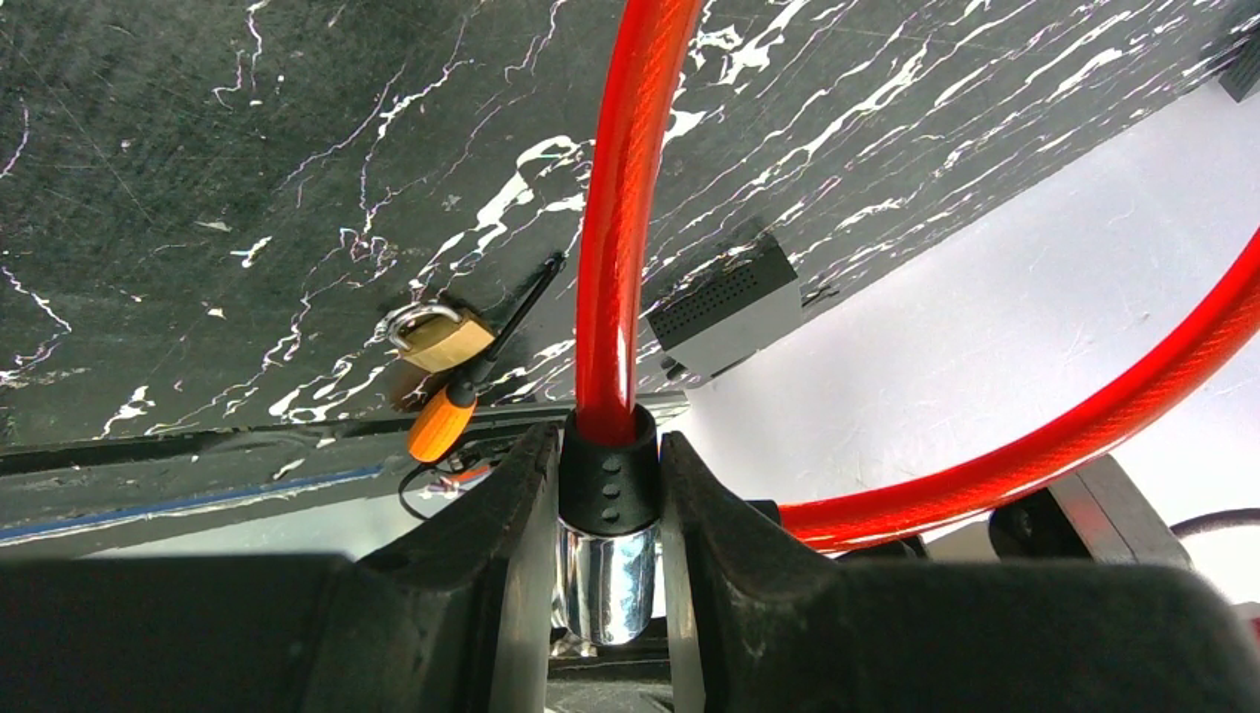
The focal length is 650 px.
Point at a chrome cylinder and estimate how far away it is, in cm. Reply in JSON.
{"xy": [605, 565], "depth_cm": 13.9}
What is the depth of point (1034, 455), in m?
0.142
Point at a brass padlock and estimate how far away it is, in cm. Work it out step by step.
Pixel: (439, 334)
Endpoints: (397, 346), (482, 322)
Size in pixels = √((482 − 397)² + (346 − 322)²) = 88 px
Physical size ≈ 3.9 cm
Distance from the camera = focal length × physical size / size in pixels = 650 × 3.9 / 88 = 28.8 cm
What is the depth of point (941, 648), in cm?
3.1
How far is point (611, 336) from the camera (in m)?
0.118
